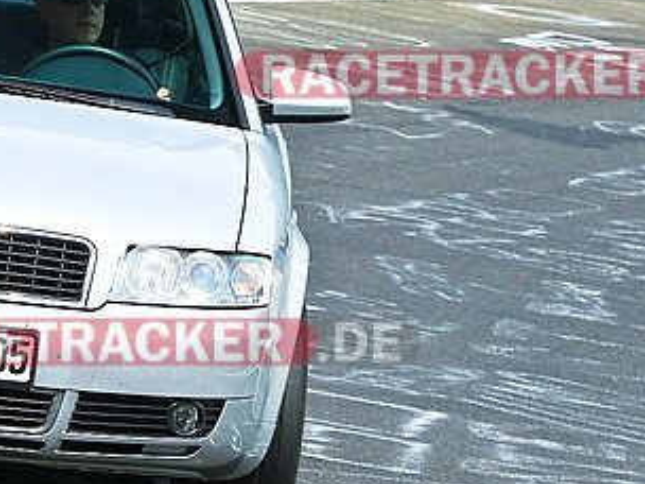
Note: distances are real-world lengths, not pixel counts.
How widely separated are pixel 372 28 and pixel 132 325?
21.8 metres

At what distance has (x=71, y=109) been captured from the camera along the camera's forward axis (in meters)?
13.7

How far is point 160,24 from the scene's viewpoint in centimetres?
1481

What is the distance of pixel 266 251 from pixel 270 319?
165mm

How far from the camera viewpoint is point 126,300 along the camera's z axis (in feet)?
40.1

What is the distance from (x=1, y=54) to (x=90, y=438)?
222 centimetres

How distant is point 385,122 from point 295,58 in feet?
8.62

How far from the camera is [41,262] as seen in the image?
1217 centimetres

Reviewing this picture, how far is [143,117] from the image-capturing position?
1377 centimetres

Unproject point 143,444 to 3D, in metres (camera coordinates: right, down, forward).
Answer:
(-0.40, 0.45, 12.46)

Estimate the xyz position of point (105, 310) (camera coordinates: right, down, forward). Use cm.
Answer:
(-47, 15, 1218)

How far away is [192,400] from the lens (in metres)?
12.4

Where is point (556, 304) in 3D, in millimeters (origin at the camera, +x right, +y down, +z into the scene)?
(851, 227, 20349)

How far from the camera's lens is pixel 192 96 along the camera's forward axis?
14305 millimetres

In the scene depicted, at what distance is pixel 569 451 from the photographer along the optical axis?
16.1m

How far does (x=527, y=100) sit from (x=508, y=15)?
20.4ft

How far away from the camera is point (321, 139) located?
87.3 ft
